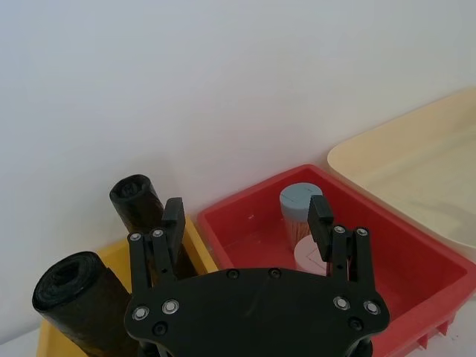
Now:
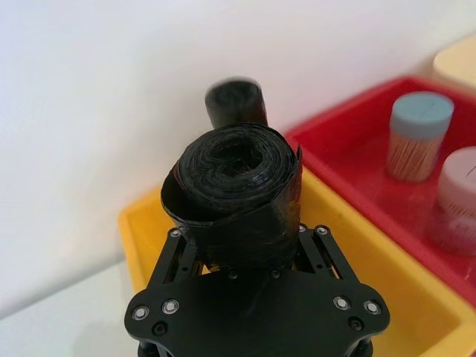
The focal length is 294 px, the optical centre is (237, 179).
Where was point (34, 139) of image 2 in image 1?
out of view
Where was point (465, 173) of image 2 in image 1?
[306, 255]
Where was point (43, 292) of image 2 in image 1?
out of view
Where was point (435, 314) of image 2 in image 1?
out of view
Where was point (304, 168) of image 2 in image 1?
[201, 245]
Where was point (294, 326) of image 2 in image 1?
on the gripper
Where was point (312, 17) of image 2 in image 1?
[212, 125]
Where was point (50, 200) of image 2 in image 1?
out of view
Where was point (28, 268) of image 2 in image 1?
out of view
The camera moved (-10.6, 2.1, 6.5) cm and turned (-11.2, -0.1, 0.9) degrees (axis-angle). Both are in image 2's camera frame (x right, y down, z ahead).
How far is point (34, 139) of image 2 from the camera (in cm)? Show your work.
Match in image 1: out of view, so can't triangulate
Depth ≈ 26.6 cm
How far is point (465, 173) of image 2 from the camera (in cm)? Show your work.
Match in image 1: (306, 255)
Lens distortion: small
Corrected for the turn = (306, 255) rotated by (11.2, 0.1, -0.9) degrees = (305, 195)
Disparity in x = 305 - 465 = -160 px
Pixels from centre = 305 - 237 = 68 px
Depth = (focal length × move right - pixels from centre × move ahead) / disparity = (294 × (-10.6) - 68 × 6.5) / (-160) = (-3116.4 - 442) / (-160) = -3558.4 / (-160) = 22.2 cm
